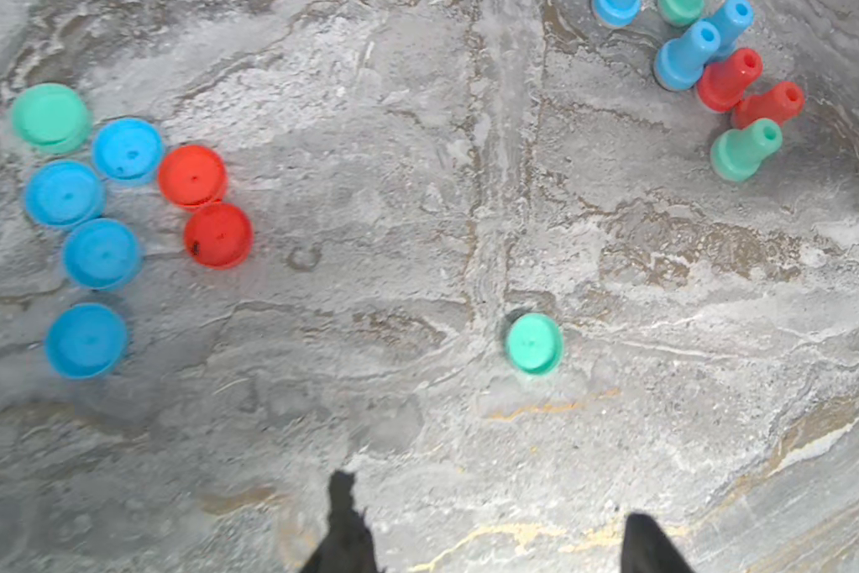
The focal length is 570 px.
Turning the photo upside down by flipping it top to bottom, on which side would the blue cap at pixel (86,339) appear, left or right?
Answer: left
Slicing the image top to bottom at a point between the blue cap at pixel (86,339) and the small red cap at pixel (221,227), would the small red cap at pixel (221,227) be in the right or left half?
Answer: right
If the items were listed from top to bottom as they appear in the image, would the blue cap at pixel (86,339) come after the small red cap at pixel (221,227)?
Answer: yes
